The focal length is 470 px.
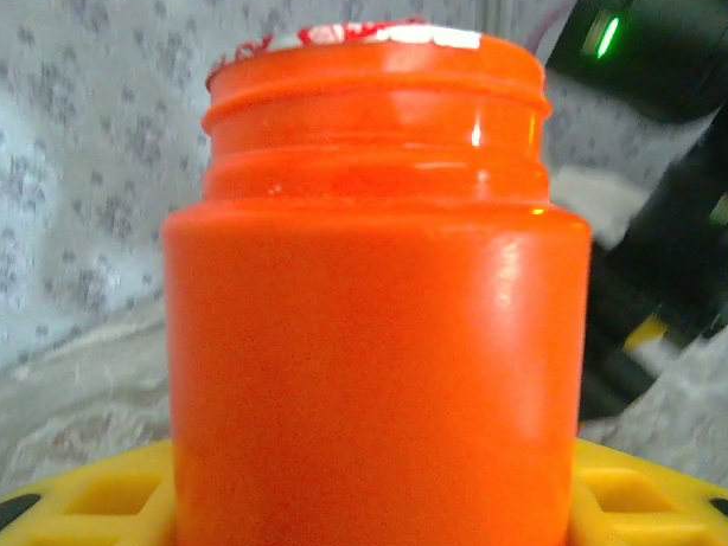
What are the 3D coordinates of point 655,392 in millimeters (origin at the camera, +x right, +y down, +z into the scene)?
(235, 97, 372)

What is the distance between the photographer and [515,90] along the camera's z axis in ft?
0.181

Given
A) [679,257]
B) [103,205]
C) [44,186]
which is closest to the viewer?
[679,257]

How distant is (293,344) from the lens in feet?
0.158

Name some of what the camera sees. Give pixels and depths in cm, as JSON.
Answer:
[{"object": "orange bottle", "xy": [375, 323], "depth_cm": 4.7}]

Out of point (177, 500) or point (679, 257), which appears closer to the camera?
point (177, 500)

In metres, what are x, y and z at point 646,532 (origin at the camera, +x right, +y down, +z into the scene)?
(0.034, 0.031, 0.055)

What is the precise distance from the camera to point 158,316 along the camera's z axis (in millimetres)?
511

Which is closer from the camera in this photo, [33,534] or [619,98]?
[33,534]

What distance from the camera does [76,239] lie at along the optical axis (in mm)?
474

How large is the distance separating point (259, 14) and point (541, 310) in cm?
55.3

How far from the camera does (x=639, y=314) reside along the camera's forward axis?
0.641 ft

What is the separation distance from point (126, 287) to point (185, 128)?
0.191 metres

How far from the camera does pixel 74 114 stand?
42.9 centimetres

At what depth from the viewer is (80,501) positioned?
0.203 feet

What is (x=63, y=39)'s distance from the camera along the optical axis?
0.403 meters

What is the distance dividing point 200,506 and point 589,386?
19.1 cm

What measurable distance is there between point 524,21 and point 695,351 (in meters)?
0.533
